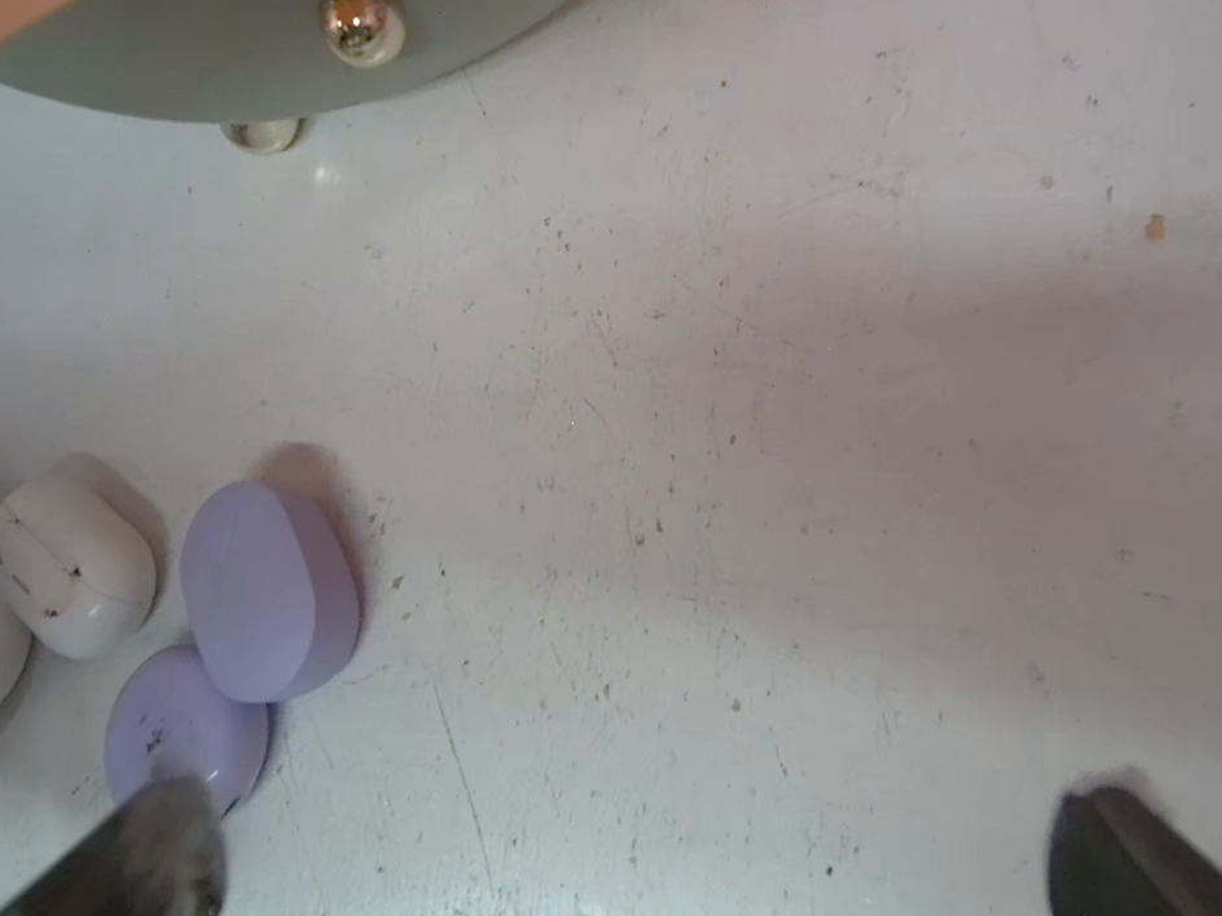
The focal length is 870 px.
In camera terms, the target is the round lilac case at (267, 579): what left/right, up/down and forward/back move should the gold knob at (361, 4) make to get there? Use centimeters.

left 2.9, then down 14.5, then forward 1.0

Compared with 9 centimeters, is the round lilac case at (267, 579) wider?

No

